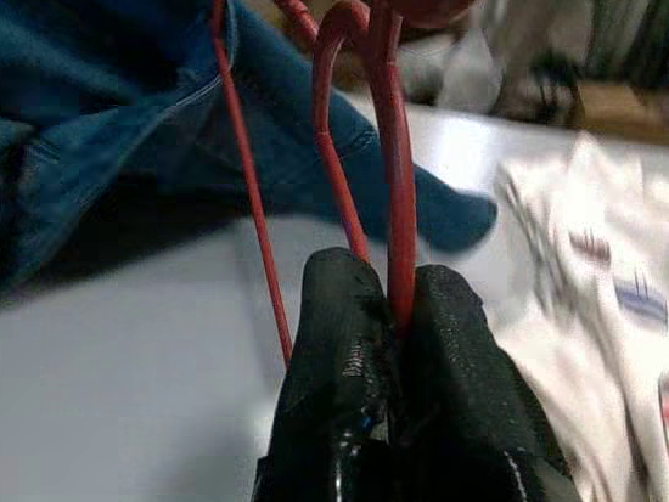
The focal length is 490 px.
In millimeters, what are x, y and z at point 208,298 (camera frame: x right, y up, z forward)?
(-84, -32, 335)

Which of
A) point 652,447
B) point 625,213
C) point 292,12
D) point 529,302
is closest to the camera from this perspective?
point 292,12

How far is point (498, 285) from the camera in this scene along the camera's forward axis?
1.234ft

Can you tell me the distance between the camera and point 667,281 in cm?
31.9

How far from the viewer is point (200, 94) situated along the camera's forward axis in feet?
0.937

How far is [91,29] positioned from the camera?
28.5 centimetres

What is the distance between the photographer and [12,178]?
0.953ft

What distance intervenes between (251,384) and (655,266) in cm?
29.1

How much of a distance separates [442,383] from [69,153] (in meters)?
0.291

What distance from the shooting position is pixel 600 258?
0.359m

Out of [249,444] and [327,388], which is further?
[249,444]

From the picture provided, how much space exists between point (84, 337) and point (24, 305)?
4.8 centimetres

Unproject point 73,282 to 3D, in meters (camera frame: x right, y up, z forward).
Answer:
(-0.170, -0.021, 0.326)

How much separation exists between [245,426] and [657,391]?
0.206 m

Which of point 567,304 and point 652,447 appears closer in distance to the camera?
point 652,447

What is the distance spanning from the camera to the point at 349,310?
2.80 inches

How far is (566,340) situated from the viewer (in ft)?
0.874

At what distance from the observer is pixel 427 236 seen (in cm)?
39.8

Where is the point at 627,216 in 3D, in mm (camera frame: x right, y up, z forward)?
(259, 30, 426)

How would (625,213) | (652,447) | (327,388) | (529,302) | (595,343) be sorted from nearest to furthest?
1. (327,388)
2. (652,447)
3. (595,343)
4. (529,302)
5. (625,213)

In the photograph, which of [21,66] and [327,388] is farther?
[21,66]

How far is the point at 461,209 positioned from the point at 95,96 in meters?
0.265
